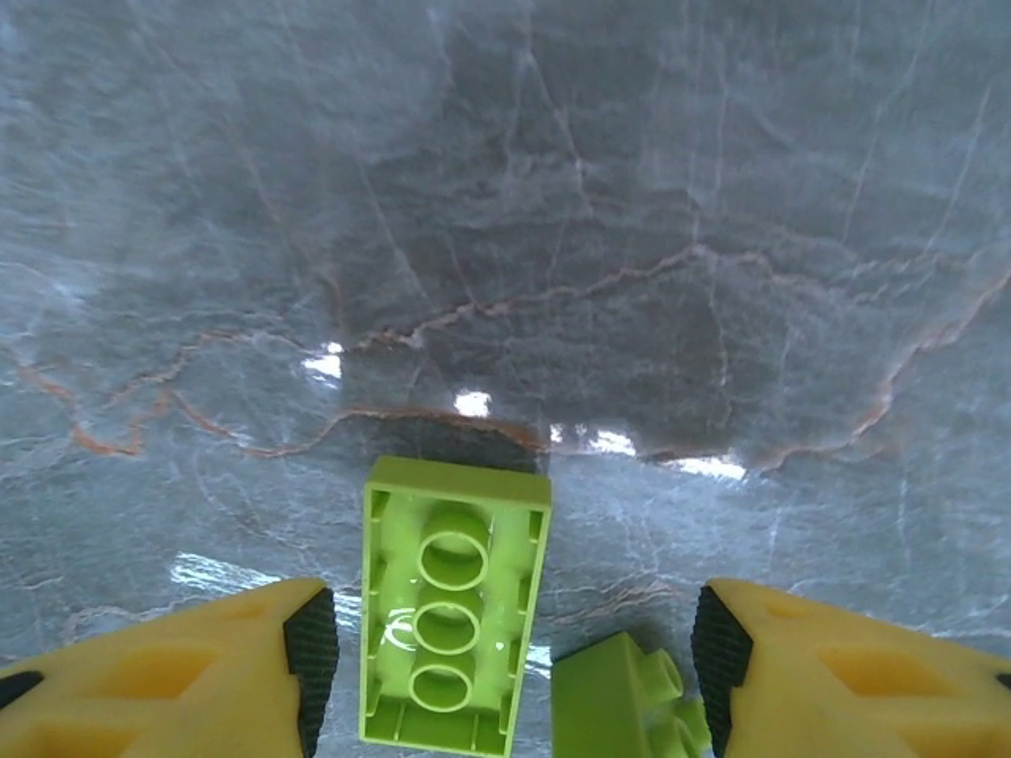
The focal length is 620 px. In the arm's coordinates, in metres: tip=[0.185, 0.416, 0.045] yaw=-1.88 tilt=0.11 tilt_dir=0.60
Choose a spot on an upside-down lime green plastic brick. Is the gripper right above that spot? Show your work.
Upside-down lime green plastic brick: pixel (455, 626)
Spot straight below the gripper: (522, 540)
Gap right in the image ≈ -0.013 m
Gap up in the image ≈ -0.022 m
Image right, in the arm's axes = (cos(yaw), sin(yaw)) = (cos(-1.88), sin(-1.88)) = (-0.304, -0.953)
Image up, in the arm's axes = (-sin(yaw), cos(yaw)) = (0.953, -0.304)
Move = gap right * image right + gap up * image up = -0.013 * (-0.304, -0.953) + (-0.022) * (0.953, -0.304) = (-0.017, 0.019) m
Goal = tip + move = (0.185, 0.416) + (-0.017, 0.019) = (0.168, 0.435) m
Distance to move = sqrt((-0.017)^2 + 0.019^2) = 0.025 m
Lined up (within 0.02 m)? 0.025 >= 0.02, so no
